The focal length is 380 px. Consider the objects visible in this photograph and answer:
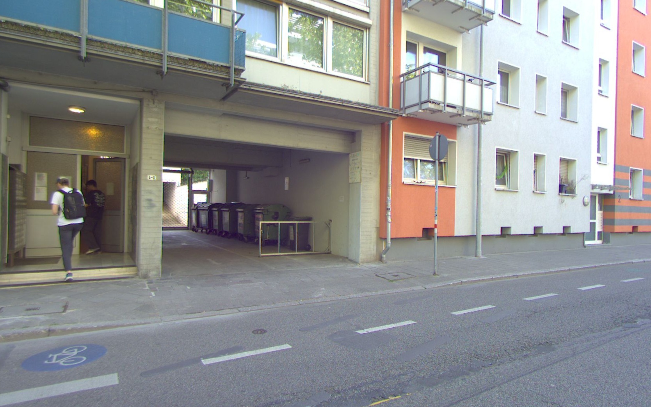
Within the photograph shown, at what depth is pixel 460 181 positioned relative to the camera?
39.0 ft

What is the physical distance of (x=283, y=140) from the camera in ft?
31.1

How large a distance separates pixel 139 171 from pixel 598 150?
59.6 ft

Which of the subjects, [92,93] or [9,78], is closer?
[9,78]

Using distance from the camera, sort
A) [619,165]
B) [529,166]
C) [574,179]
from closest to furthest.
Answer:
[529,166] → [574,179] → [619,165]

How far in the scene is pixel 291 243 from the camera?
1217 cm

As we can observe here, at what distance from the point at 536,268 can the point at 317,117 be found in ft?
22.1

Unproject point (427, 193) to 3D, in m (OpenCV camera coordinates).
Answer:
(2.94, -0.27, 11.13)

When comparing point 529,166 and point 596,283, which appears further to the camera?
point 529,166

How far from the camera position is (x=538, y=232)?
14.5m

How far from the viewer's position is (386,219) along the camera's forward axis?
10.2m

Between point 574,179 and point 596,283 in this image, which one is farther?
point 574,179

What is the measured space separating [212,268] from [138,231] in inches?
66.7

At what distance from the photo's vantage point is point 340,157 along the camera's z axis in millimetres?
11157

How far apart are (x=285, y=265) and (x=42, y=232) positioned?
5514mm

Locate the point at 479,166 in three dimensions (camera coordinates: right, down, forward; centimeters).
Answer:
(489, -114, 1231)

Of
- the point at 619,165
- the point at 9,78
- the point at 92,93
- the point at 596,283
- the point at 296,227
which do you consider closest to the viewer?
the point at 9,78

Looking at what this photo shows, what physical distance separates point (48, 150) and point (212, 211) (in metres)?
9.26

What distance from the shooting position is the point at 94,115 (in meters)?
8.85

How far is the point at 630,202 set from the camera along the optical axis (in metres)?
18.0

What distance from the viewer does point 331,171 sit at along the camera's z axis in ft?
37.7

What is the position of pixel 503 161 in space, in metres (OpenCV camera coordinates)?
(6.28, -1.43, 13.70)

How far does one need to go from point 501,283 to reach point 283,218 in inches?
294
